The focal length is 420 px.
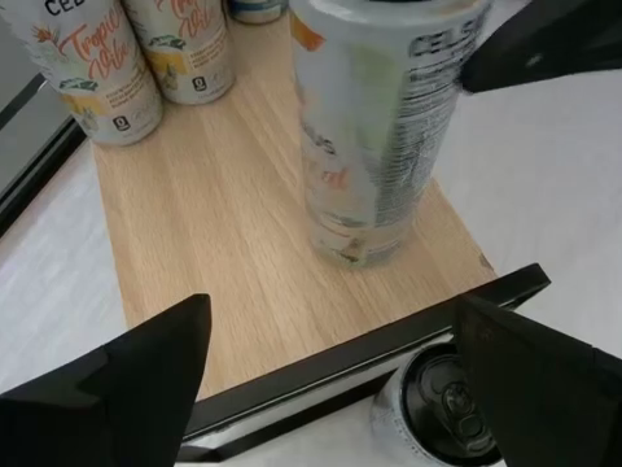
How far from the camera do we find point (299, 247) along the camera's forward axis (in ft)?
0.790

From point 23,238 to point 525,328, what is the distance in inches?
18.57

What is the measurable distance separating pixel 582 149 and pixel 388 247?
1.165ft

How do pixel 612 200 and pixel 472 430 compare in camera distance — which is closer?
pixel 472 430

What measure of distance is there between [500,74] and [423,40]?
30 millimetres

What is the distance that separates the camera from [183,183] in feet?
0.865

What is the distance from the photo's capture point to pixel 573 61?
0.125 m

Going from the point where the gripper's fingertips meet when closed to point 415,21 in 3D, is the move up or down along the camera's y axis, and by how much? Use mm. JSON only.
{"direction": "up", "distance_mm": 69}

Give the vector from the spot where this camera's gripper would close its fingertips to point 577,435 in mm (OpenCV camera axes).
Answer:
(38, 12, -42)

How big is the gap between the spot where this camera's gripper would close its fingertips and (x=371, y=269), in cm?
12.4

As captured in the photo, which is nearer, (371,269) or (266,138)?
(371,269)

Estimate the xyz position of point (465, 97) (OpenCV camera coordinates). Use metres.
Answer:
(0.176, -0.154, 0.488)

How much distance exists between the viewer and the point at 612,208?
41.6 centimetres

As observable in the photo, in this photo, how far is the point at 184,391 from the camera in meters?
0.086

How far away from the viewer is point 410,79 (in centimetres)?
11.2

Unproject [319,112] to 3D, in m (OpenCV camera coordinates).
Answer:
(0.002, -0.038, 0.131)

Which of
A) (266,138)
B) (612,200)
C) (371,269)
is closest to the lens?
(371,269)

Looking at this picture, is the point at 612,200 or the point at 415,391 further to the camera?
the point at 612,200

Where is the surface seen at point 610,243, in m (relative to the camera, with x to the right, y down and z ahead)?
(0.277, 0.009, 0.399)

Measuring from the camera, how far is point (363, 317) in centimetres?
22.1

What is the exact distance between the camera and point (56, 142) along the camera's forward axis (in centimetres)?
45.7

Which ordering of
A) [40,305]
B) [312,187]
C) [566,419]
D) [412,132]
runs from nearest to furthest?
[566,419], [412,132], [312,187], [40,305]

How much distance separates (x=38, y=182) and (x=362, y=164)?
1.417ft

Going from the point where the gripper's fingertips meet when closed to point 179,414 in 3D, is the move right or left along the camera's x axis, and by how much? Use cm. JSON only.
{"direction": "left", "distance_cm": 3.1}

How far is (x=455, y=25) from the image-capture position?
0.332 ft

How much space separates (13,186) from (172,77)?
28.4 centimetres

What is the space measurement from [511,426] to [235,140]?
0.237 meters
